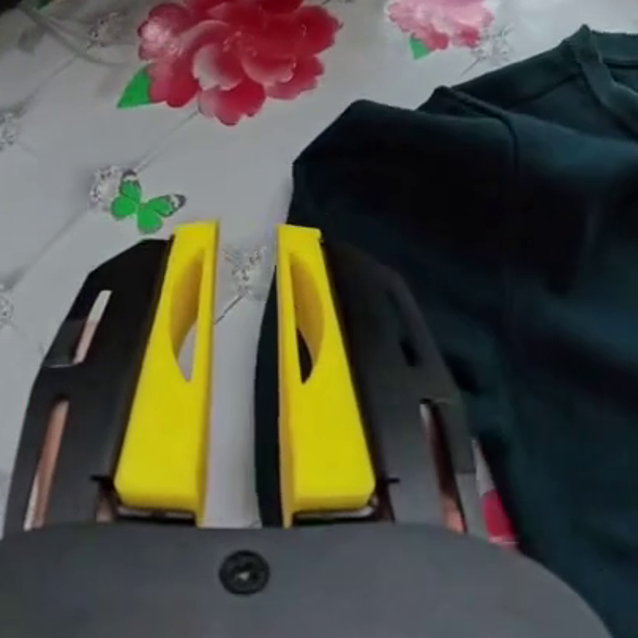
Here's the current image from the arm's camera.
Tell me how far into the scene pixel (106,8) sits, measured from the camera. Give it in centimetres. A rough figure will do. roughly 25 centimetres
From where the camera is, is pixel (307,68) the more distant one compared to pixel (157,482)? yes
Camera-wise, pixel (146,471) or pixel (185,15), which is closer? pixel (146,471)
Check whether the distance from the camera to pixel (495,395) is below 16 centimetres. no
